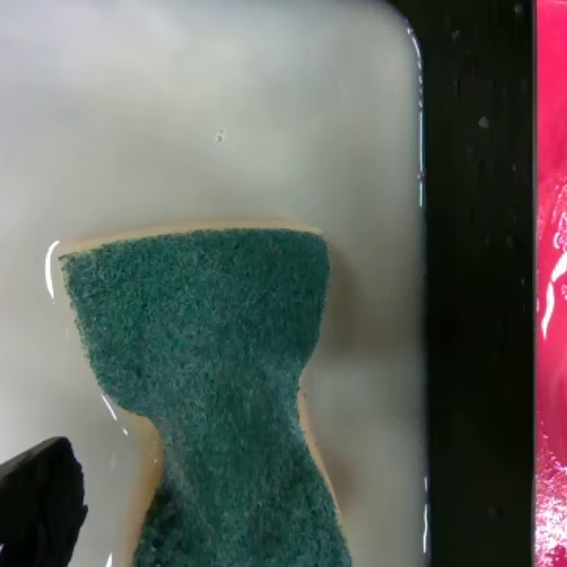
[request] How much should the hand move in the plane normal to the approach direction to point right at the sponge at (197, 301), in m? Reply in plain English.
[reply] The alignment correction needed for the sponge at (197, 301) in gripper coordinates is 0.028 m left and 0.023 m up.
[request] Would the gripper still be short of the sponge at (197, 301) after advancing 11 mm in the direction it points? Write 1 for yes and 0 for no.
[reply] 1
